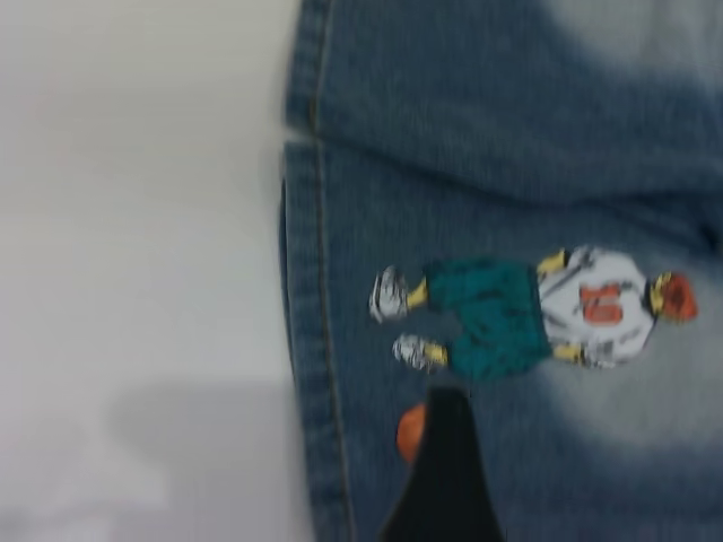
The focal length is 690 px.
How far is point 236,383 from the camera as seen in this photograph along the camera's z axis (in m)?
0.311

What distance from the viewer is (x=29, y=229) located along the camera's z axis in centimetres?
31.2

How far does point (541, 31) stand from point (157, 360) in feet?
0.877

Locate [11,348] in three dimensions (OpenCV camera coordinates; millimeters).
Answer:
(-152, 30, 298)

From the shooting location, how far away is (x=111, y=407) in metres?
0.300

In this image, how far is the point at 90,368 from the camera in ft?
0.990

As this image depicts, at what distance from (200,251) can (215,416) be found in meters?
0.076

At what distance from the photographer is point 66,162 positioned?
323 mm

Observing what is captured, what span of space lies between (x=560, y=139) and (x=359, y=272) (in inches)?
4.96

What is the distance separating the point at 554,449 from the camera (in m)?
0.325

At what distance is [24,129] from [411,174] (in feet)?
0.598

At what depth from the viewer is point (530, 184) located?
1.122 ft

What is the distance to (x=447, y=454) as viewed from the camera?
0.329ft

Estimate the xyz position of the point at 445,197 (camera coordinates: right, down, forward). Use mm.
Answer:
(38, -40, 342)

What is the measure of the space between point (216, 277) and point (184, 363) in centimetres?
4.2

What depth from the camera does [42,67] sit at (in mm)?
333

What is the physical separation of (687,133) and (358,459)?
9.65 inches

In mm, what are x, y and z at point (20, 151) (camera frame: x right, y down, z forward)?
(-159, -58, 320)
